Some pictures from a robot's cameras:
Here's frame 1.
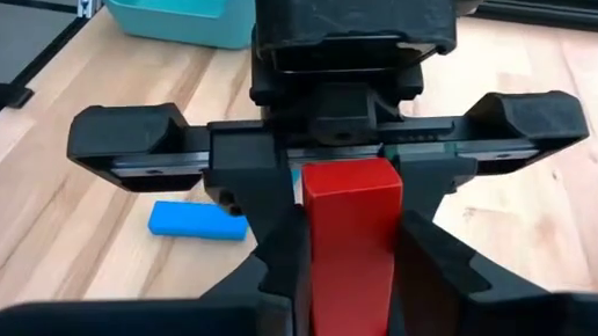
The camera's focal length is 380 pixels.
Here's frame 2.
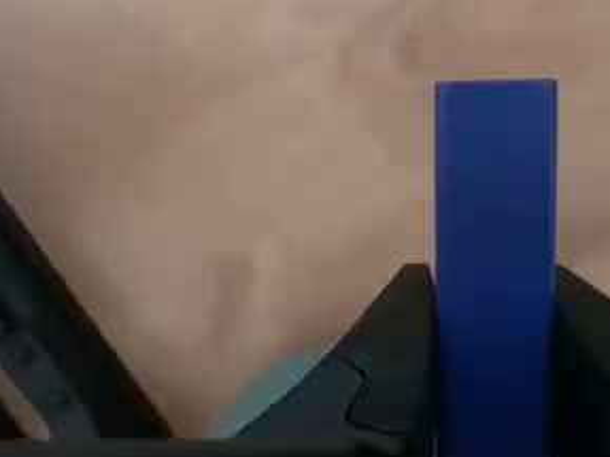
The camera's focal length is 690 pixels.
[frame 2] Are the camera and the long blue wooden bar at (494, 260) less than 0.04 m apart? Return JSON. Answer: {"result": false}
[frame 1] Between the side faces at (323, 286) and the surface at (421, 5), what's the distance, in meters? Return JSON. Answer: {"result_m": 0.078}
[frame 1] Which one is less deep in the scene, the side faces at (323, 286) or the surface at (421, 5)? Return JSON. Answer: {"result": "surface at (421, 5)"}
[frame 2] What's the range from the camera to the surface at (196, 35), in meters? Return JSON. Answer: {"result_m": 0.225}
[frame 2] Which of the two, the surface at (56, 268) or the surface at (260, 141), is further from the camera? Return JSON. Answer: {"result": "surface at (56, 268)"}
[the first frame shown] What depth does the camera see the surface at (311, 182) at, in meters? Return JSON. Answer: {"result_m": 0.097}
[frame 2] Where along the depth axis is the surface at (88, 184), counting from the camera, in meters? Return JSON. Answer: {"result_m": 0.253}
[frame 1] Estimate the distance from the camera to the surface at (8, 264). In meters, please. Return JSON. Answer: {"result_m": 0.295}
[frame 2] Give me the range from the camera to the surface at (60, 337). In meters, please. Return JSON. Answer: {"result_m": 0.260}
